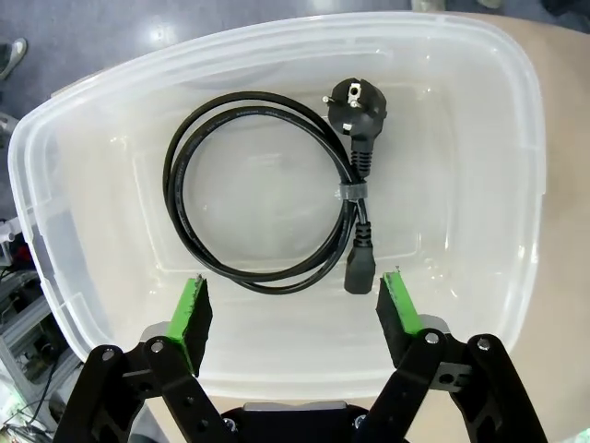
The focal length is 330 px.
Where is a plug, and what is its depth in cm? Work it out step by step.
Pixel: (359, 274)
Opposite edges: (348, 256), (374, 260)
Span in the image = sqrt((374 - 348)^2 + (260 - 256)^2) = 26 px
Actual span: about 2.1 cm
Distance = focal length * actual span / span in the image = 330 * 2.1 / 26 = 26.7 cm
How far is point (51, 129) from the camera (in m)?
0.18
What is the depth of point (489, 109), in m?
0.16
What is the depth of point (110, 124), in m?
0.24
